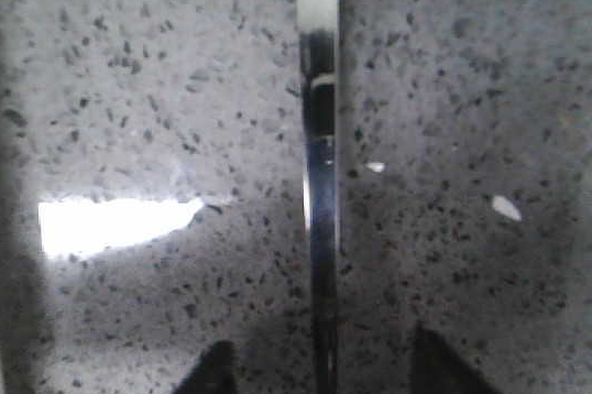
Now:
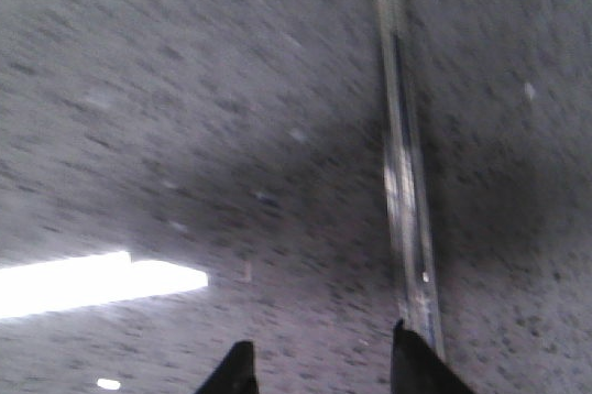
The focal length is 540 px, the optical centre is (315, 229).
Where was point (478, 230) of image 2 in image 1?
out of view
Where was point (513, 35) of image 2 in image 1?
out of view
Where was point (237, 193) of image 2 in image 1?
[466, 192]
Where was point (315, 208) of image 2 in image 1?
[567, 226]
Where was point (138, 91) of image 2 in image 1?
[363, 32]
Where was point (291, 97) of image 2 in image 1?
[573, 66]
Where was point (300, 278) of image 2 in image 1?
[525, 318]
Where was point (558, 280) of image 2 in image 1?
out of view
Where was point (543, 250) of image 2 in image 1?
out of view
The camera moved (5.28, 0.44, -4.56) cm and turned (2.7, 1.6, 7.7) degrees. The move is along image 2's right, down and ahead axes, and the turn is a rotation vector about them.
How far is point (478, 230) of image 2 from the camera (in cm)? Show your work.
In image 1: out of view, so can't triangulate
Depth ≈ 17.5 cm
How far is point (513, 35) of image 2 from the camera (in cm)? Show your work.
In image 1: out of view, so can't triangulate
Depth ≈ 16.4 cm
